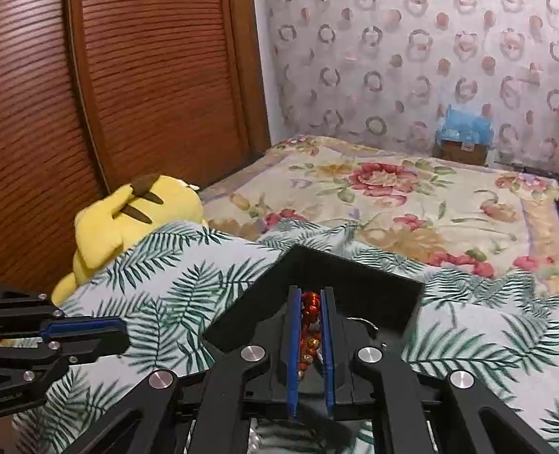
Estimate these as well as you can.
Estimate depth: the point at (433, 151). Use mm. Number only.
1804
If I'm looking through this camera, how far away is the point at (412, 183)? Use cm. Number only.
104.5
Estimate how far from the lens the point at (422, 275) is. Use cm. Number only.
62.3
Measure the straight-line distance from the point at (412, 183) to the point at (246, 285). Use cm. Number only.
93.1
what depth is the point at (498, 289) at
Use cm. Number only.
47.1
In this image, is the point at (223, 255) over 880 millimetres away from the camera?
no
